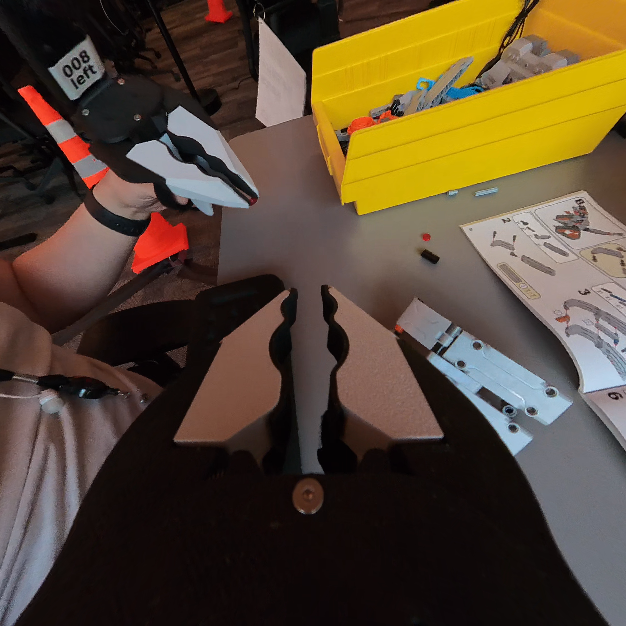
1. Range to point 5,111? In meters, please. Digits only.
1.545
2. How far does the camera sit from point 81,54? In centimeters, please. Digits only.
19.2
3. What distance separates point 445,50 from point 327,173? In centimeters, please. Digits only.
21.8
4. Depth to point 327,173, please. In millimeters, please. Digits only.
371
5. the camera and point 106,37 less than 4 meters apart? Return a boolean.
True
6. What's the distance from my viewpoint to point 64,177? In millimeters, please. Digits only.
2189
